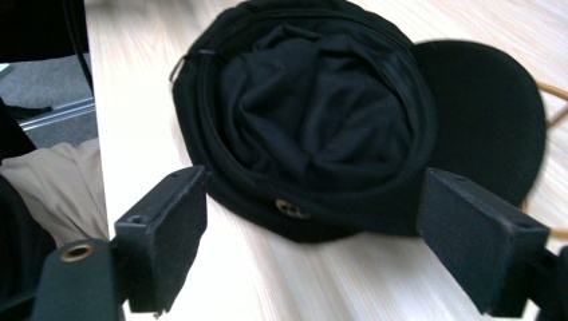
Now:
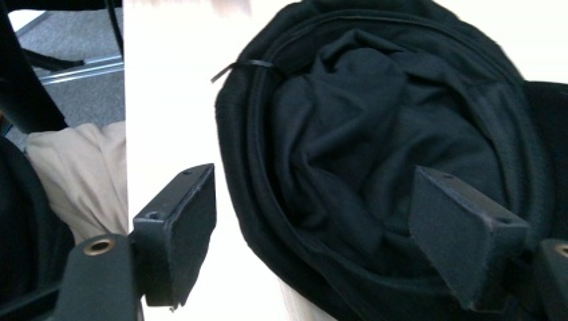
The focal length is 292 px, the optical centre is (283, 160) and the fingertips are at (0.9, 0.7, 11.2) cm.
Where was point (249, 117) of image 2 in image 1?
[199, 91]
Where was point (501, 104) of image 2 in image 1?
[400, 66]
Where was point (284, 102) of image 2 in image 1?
[226, 78]
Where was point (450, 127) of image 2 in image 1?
[360, 83]
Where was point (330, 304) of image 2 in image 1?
[281, 226]
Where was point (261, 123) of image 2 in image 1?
[210, 96]
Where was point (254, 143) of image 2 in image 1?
[204, 111]
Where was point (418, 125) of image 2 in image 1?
[334, 82]
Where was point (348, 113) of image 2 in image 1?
[274, 75]
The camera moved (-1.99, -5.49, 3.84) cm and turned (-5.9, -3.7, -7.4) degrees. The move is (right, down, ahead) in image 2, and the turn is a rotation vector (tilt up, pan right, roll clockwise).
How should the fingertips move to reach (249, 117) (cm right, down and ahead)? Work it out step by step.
Same point in image 1: (199, 91)
Lens distortion: small
Without the rotation = (199, 91) rotated by (5.9, 3.7, 7.4) degrees = (228, 50)
Parallax in y = 50 - 117 = -67 px
Pixels from centre = 50 - 160 = -110 px
Depth = (focal length × move down - pixels from centre × move ahead) / parallax = (292 × (-5.49) - (-110) × 3.84) / (-67) = (-1603.08 - (-422.4)) / (-67) = -1180.68 / (-67) = 17.6 cm
Right of the camera = (x - centre x) × depth / focal length = (249 - 283) × 17.6 / 292 = -2.0 cm
Down from the camera = (y - centre y) × depth / focal length = (117 - 160) × 17.6 / 292 = -2.6 cm
Offset = (right, down, depth) - fingertips = (-2.0, -2.6, 17.6) - (0.9, 0.7, 11.2) = (-2.9, -3.3, 6.4) cm
Between the fingers? no
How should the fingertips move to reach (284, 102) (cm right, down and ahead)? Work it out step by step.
Same point in image 1: (226, 78)
Lens distortion: small
Without the rotation = (226, 78) rotated by (5.9, 3.7, 7.4) degrees = (257, 40)
Parallax in y = 40 - 102 = -62 px
Pixels from centre = 40 - 160 = -120 px
Depth = (focal length × move down - pixels from centre × move ahead) / parallax = (292 × (-5.49) - (-120) × 3.84) / (-62) = (-1603.08 - (-460.8)) / (-62) = -1142.28 / (-62) = 18.4 cm
Right of the camera = (x - centre x) × depth / focal length = (284 - 283) × 18.4 / 292 = 0.1 cm
Down from the camera = (y - centre y) × depth / focal length = (102 - 160) × 18.4 / 292 = -3.7 cm
Offset = (right, down, depth) - fingertips = (0.1, -3.7, 18.4) - (0.9, 0.7, 11.2) = (-0.8, -4.4, 7.2) cm
Between the fingers? no
